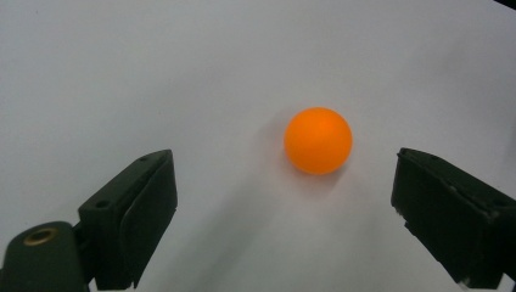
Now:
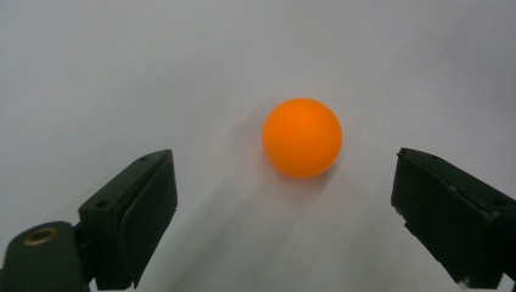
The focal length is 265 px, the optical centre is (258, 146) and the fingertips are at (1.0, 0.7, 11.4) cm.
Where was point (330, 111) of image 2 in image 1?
[342, 119]
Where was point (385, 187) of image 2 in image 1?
[386, 188]
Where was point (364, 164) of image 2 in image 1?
[370, 166]
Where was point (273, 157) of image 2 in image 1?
[293, 157]
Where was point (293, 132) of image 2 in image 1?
[311, 135]
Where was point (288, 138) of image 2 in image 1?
[307, 141]
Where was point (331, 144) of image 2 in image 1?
[342, 147]
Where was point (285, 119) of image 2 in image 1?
[303, 126]
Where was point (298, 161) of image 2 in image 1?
[315, 160]
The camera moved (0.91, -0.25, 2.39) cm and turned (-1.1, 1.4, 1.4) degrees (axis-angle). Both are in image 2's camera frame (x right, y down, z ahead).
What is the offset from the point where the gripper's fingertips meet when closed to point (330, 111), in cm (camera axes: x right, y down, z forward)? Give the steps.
In image 1: (342, 119)
Lens distortion: small
Corrected for the turn = (342, 119) rotated by (1.1, -1.4, -1.4) degrees = (334, 112)
Shift in x = 334 − 330 = 4 px, too small to triangulate
Estimated depth ≈ 12.6 cm
Right of the camera = (x − centre x) × depth / focal length = (330 − 258) × 12.6 / 265 = 3.4 cm
Down from the camera = (y − centre y) × depth / focal length = (111 − 146) × 12.6 / 265 = -1.7 cm
Offset = (right, down, depth) − fingertips = (3.4, -1.7, 12.6) − (1.0, 0.7, 11.4) = (2.4, -2.4, 1.2) cm
Between the fingers? no
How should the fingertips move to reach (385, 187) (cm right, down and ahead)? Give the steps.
In image 1: (386, 188)
Lens distortion: small
Corrected for the turn = (386, 188) rotated by (1.1, -1.4, -1.4) degrees = (379, 179)
Shift in y = 179 − 187 = -8 px, too small to triangulate
Estimated depth ≈ 15.0 cm
Right of the camera = (x − centre x) × depth / focal length = (385 − 258) × 15.0 / 265 = 7.2 cm
Down from the camera = (y − centre y) × depth / focal length = (187 − 146) × 15.0 / 265 = 2.3 cm
Offset = (right, down, depth) − fingertips = (7.2, 2.3, 15.0) − (1.0, 0.7, 11.4) = (6.2, 1.6, 3.6) cm
Between the fingers? no
